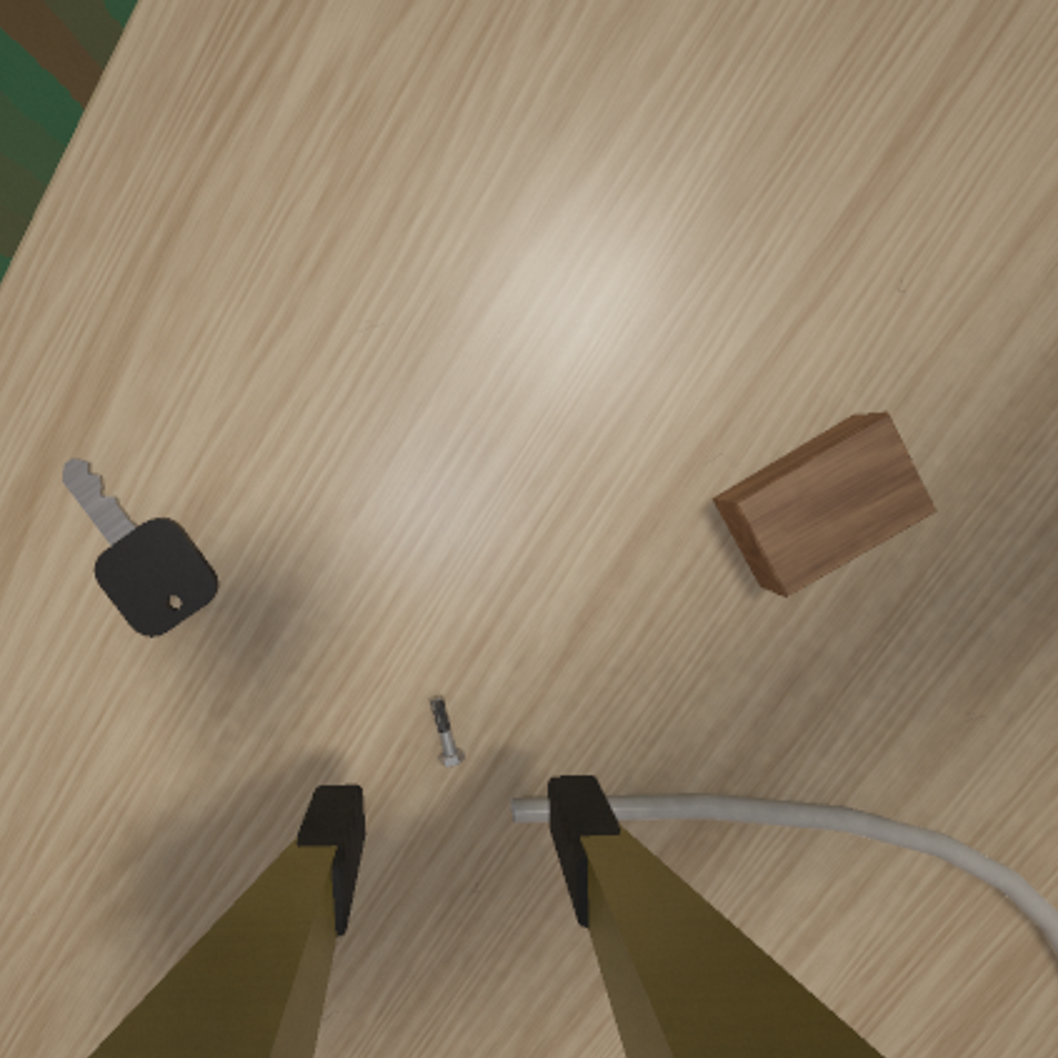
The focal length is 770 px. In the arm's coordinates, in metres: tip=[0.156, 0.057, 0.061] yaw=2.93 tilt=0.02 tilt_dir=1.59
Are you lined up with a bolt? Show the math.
Bolt: pixel (446, 734)
Going straight down, the gripper lands at: (451, 733)
Offset right in the picture: about -0.001 m
Offset up in the picture: about 0.001 m
Picture right, in the arm's axes = (cos(yaw), sin(yaw)) = (cos(2.93), sin(2.93)) = (-0.978, 0.210)
Picture up, in the arm's axes = (-sin(yaw), cos(yaw)) = (-0.210, -0.978)
Move = offset right * picture right + offset up * picture up = -0.001 * (-0.978, 0.210) + 0.001 * (-0.210, -0.978) = (0.001, -0.001) m
Goal = tip + move = (0.156, 0.057) + (0.001, -0.001) = (0.157, 0.056) m
Distance to move = sqrt(0.001^2 + (-0.001)^2) = 0.001 m
Lined up (within 0.02 m)? 0.001 < 0.02, so yes
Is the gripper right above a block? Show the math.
Block: pixel (826, 503)
Going straight down, the gripper lands at: (451, 733)
Offset right in the picture: about 0.089 m
Offset up in the picture: about 0.056 m
Picture right, in the arm's axes = (cos(yaw), sin(yaw)) = (cos(2.93), sin(2.93)) = (-0.978, 0.210)
Picture up, in the arm's axes = (-sin(yaw), cos(yaw)) = (-0.210, -0.978)
Move = offset right * picture right + offset up * picture up = 0.089 * (-0.978, 0.210) + 0.056 * (-0.210, -0.978) = (-0.099, -0.036) m
Goal = tip + move = (0.156, 0.057) + (-0.099, -0.036) = (0.057, 0.021) m
Distance to move = sqrt((-0.099)^2 + (-0.036)^2) = 0.105 m
Lined up (within 0.02 m)? 0.105 >= 0.02, so no
